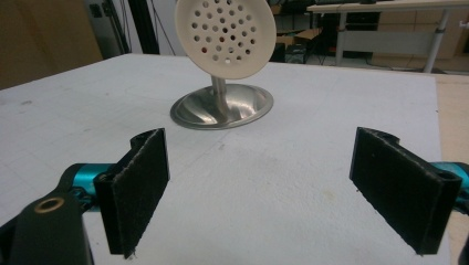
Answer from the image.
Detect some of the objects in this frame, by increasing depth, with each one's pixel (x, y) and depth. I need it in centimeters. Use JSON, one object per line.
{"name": "white table", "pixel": [277, 188], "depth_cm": 19.5}
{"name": "beige perforated disc", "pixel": [227, 39], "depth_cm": 26.5}
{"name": "white table", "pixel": [427, 44], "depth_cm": 157.4}
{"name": "cardboard box", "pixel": [39, 39], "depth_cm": 163.5}
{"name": "cardboard box", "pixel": [291, 36], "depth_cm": 249.7}

